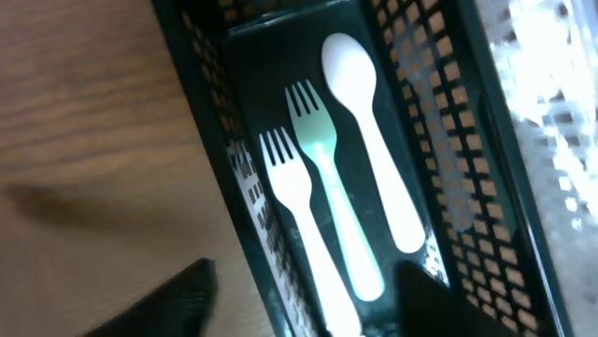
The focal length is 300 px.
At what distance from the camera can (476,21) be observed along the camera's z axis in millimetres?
129

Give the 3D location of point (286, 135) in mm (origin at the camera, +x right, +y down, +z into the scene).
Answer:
(-10, -23, 204)

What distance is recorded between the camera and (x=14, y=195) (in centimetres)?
19.9

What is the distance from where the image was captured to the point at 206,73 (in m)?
0.134

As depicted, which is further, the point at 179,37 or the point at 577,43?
the point at 577,43

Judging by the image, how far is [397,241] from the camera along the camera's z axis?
214mm

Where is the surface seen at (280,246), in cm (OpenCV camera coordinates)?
(-1.2, 4.6, 17.9)

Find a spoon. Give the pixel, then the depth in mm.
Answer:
(369,140), 209 mm

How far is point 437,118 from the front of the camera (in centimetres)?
17.1

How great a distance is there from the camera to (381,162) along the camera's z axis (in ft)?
0.691

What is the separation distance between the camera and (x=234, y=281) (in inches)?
8.40

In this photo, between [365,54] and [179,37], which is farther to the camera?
[365,54]

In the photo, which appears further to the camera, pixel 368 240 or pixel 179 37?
pixel 368 240

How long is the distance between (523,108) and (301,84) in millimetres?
163

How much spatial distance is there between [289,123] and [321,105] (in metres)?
0.025

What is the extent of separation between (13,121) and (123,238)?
0.104 meters

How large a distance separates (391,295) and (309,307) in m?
0.059

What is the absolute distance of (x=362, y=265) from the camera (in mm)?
212
